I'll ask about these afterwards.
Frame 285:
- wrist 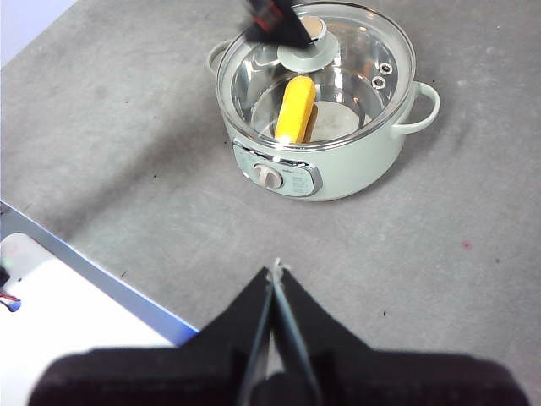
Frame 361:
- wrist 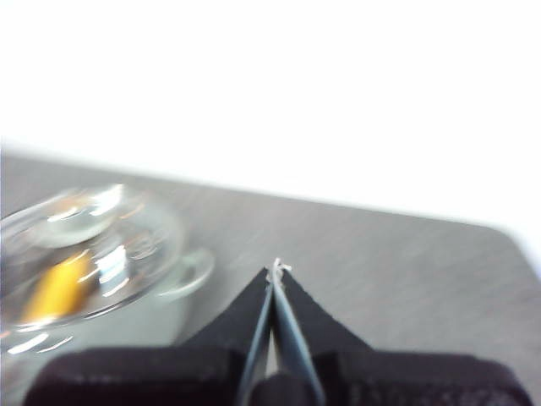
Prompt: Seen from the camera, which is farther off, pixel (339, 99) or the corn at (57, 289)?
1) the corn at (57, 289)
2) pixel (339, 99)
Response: 2)

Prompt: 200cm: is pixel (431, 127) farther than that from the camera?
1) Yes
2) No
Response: 2)

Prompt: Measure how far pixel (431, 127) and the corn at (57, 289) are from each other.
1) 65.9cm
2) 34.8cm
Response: 1)

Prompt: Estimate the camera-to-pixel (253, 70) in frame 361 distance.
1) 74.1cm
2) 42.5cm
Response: 1)

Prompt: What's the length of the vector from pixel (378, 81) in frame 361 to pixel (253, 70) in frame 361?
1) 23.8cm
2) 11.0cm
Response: 1)

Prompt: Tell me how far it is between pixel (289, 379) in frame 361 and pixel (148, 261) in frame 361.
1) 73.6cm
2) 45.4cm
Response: 2)

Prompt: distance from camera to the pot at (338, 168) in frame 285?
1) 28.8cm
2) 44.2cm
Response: 2)

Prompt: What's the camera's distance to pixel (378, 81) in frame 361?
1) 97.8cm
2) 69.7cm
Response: 2)

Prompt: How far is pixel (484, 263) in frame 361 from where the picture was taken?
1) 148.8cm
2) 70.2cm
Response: 2)

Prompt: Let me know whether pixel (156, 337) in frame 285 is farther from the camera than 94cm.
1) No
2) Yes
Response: 1)

